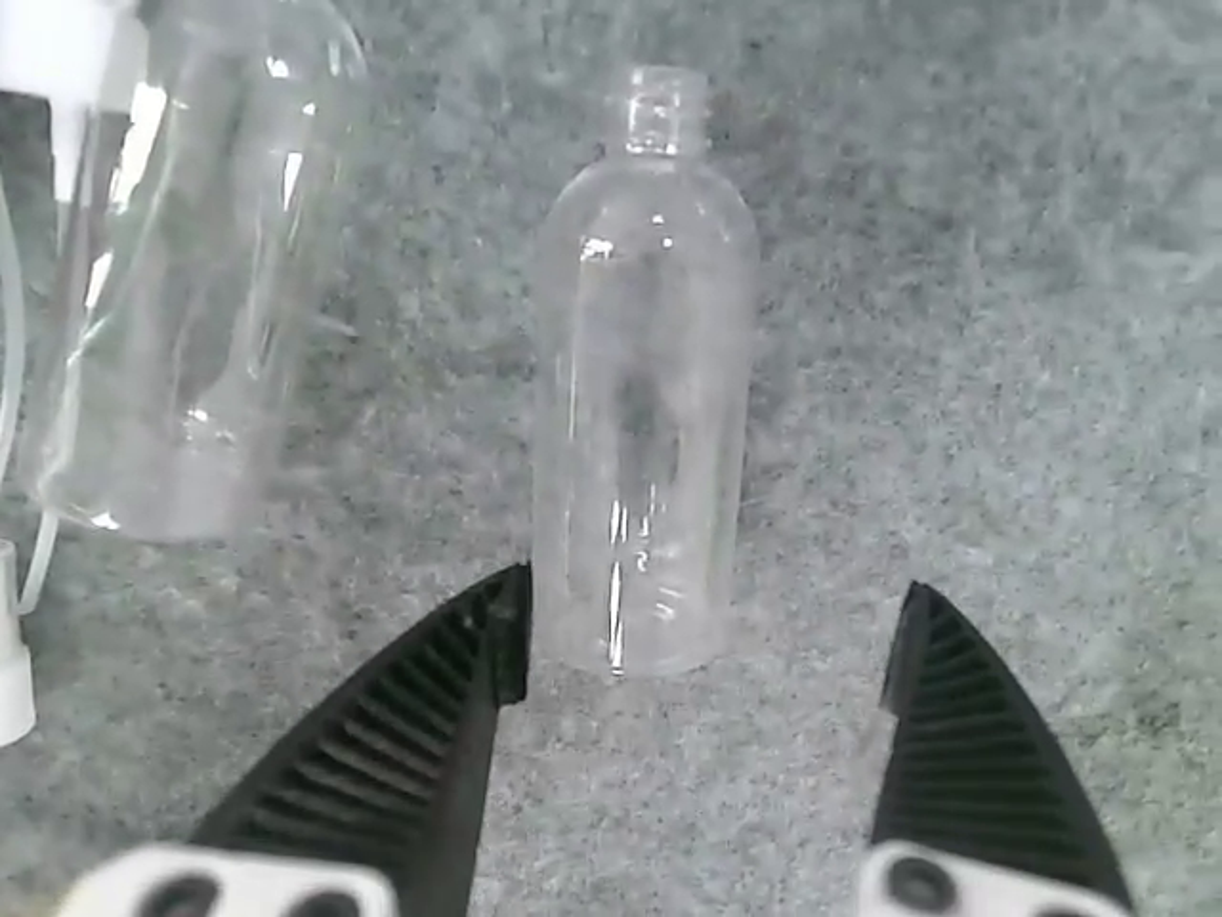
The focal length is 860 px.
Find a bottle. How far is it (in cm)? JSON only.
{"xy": [646, 243], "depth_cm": 18.2}
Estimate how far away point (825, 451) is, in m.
0.200
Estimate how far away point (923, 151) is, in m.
0.185
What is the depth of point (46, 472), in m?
0.180
